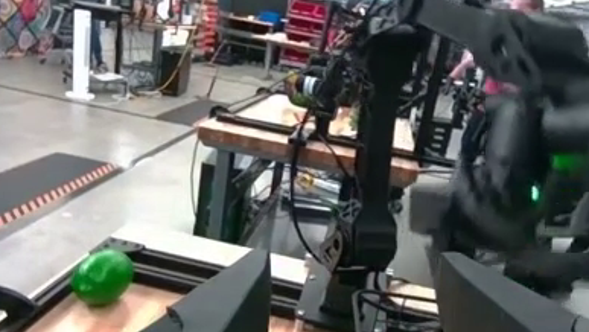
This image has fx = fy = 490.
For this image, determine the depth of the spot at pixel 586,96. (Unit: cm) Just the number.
39.2
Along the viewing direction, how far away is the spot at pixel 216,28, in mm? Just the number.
5582
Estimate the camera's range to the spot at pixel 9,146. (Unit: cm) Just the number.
376.1
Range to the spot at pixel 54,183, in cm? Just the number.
322.9
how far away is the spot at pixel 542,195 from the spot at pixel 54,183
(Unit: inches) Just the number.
130.9
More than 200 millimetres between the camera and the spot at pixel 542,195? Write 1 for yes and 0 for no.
1
